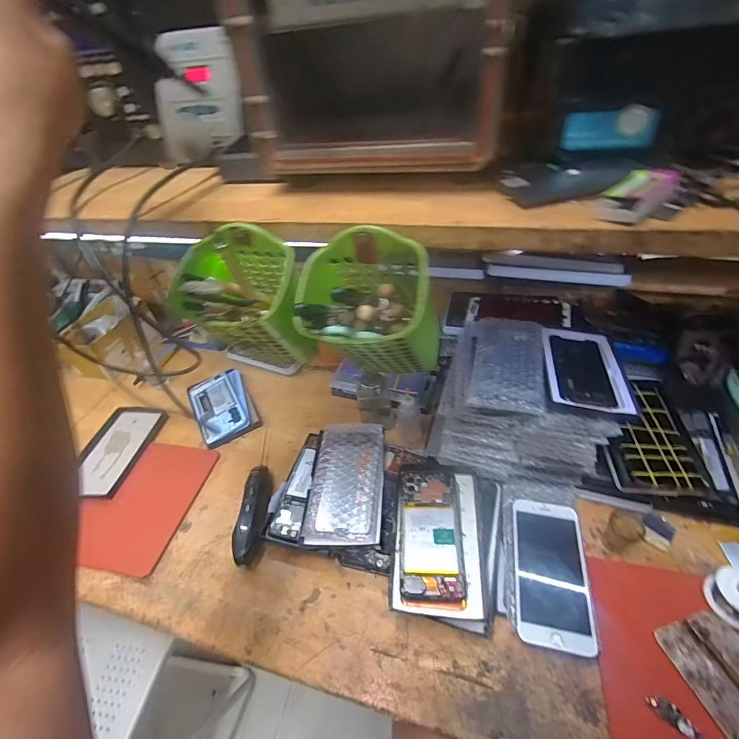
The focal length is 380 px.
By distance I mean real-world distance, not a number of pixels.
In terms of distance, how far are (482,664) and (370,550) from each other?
0.531 feet

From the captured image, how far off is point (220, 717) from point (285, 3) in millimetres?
1307

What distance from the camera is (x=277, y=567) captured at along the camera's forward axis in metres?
0.49

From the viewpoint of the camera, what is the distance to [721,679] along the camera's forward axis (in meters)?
0.36

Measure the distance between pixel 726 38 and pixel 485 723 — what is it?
585mm

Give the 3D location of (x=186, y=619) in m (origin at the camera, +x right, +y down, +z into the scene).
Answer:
(-0.220, 0.300, 0.461)

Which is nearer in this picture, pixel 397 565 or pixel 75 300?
pixel 397 565

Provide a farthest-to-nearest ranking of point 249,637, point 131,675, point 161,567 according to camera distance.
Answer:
point 131,675, point 161,567, point 249,637

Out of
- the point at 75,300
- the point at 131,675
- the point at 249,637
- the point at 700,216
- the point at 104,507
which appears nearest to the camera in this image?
the point at 700,216

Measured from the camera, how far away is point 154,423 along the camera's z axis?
27.58 inches

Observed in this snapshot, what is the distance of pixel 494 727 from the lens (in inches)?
14.34

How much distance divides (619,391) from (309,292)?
0.39 metres

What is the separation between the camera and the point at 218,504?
57.3cm

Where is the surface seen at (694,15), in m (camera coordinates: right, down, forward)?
(0.196, -0.214, 0.231)

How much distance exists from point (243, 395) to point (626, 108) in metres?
0.66

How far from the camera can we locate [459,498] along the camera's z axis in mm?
499

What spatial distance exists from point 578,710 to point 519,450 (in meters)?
0.26

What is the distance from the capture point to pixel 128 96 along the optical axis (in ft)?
1.43

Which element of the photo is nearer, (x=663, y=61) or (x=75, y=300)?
(x=663, y=61)

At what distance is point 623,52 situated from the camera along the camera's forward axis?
27.6 centimetres

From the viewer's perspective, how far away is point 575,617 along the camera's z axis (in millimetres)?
400

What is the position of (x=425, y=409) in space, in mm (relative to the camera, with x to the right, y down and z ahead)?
(95, 69, 656)

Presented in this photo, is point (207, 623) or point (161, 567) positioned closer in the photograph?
point (207, 623)
